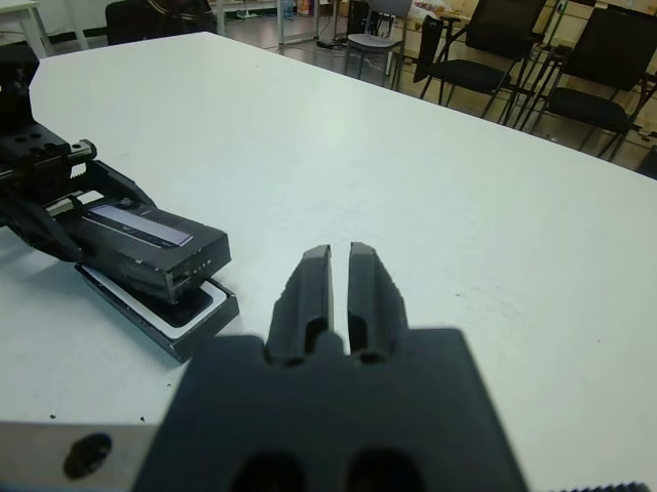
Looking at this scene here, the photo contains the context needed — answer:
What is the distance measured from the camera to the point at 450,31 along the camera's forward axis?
2053 mm

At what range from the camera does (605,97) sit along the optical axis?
1.86 metres

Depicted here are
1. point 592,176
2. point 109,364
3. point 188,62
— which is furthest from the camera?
point 188,62

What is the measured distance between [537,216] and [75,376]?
1.414ft

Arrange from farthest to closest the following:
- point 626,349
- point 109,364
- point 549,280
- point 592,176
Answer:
point 592,176 → point 549,280 → point 626,349 → point 109,364

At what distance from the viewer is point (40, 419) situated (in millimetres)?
159

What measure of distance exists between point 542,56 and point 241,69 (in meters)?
2.22

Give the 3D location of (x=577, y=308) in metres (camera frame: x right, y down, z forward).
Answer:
(0.198, 0.037, 0.251)

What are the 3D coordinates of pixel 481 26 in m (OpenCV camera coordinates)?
(0.959, -1.592, 2.015)

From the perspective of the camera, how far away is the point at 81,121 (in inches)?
15.90

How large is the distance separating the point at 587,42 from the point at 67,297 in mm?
2597

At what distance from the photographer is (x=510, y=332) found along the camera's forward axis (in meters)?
0.23

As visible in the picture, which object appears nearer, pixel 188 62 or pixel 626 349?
pixel 626 349

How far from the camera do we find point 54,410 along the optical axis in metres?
0.16

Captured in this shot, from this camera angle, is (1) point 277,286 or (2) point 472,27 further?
(2) point 472,27

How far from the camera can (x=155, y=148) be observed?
0.37 m

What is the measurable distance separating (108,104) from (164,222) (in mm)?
393

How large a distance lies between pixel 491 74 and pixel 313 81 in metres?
1.94

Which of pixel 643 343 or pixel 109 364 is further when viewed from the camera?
pixel 643 343

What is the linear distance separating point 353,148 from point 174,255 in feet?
1.01

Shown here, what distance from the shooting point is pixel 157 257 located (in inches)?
7.29

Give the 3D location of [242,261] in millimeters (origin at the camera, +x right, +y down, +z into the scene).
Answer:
(-80, -1, 252)

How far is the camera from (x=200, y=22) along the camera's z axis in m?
1.82
